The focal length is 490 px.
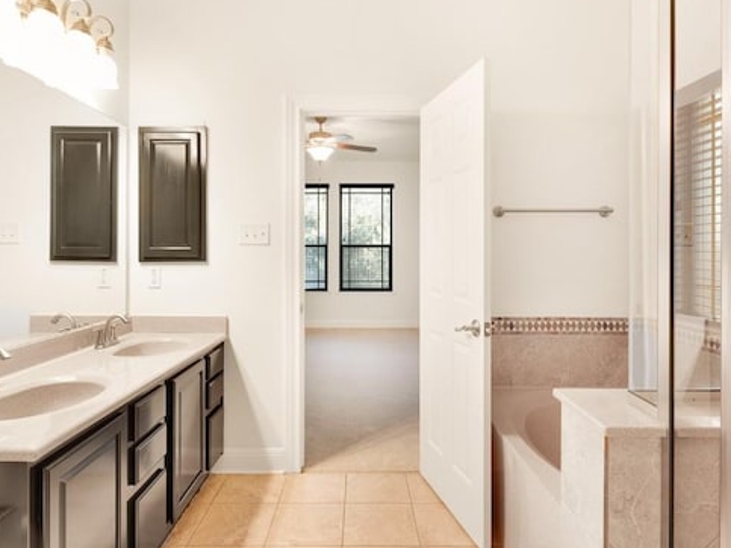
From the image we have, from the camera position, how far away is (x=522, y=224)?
2.80 metres

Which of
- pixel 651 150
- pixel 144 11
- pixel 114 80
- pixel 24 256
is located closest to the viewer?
pixel 651 150

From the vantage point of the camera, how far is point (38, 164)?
2033 mm

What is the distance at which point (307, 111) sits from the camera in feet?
9.40

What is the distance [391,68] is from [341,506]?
2.40 meters

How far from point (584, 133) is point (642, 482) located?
2.14m

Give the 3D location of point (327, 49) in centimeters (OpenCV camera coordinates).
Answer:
(-22, -130, 284)

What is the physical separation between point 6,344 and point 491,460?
2.04 m

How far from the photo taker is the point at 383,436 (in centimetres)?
340

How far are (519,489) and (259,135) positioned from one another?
2.25 meters

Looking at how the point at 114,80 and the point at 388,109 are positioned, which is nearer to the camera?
the point at 114,80

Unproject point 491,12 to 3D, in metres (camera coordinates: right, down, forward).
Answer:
(0.71, -1.48, 2.80)

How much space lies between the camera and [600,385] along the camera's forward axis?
2.74 meters

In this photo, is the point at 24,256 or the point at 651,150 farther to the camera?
the point at 24,256

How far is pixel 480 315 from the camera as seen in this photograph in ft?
6.94

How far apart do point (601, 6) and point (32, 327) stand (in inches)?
131

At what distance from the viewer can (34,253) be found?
6.62ft

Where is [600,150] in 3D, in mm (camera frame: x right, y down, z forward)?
(1324, -696, 2795)

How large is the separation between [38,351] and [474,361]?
1.87 m

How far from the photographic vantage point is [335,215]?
8.46m

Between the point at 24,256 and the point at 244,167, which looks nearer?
the point at 24,256

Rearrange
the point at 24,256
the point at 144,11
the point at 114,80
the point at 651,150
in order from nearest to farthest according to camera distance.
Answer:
the point at 651,150
the point at 24,256
the point at 114,80
the point at 144,11

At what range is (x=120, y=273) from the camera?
2.72 m
